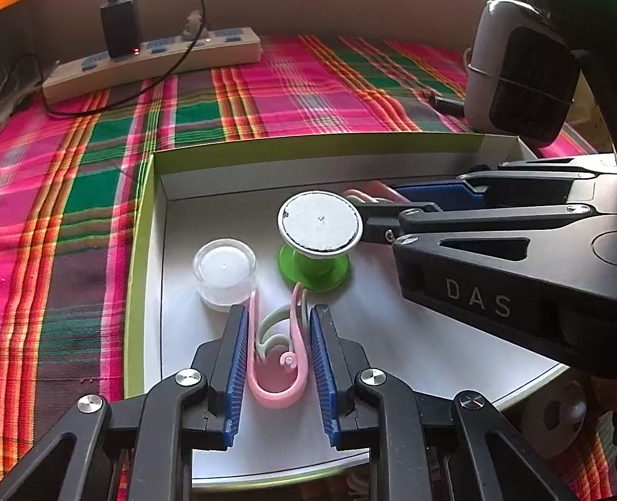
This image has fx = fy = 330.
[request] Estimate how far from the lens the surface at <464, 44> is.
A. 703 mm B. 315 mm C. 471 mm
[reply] C
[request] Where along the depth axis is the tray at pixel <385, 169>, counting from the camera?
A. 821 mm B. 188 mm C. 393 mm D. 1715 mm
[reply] B
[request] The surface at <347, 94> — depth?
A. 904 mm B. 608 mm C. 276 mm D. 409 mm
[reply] C
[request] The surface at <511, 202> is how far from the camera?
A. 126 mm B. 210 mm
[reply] A
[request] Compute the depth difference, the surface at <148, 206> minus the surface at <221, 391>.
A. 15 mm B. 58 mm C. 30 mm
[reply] B
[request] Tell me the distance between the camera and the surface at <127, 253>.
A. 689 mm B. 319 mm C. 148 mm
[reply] C
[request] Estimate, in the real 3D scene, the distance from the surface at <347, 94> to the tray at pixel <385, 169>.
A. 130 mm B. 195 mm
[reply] A
